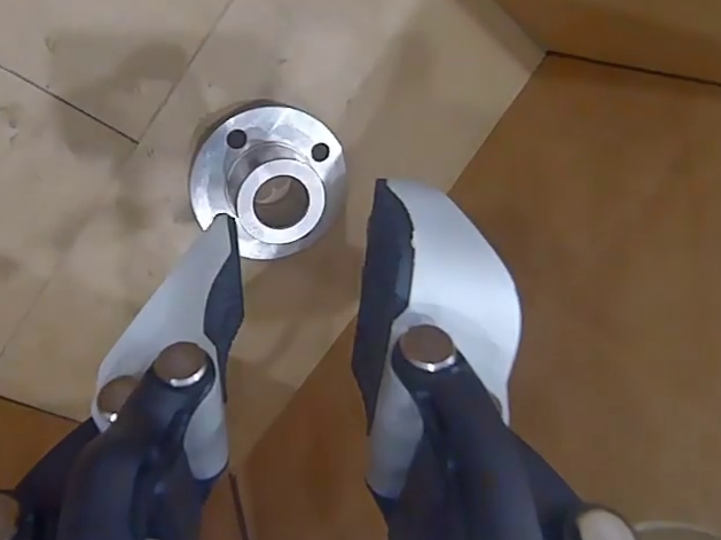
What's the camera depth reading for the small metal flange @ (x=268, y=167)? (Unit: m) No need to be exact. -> 0.17 meters or so.
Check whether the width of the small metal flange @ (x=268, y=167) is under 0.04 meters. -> No
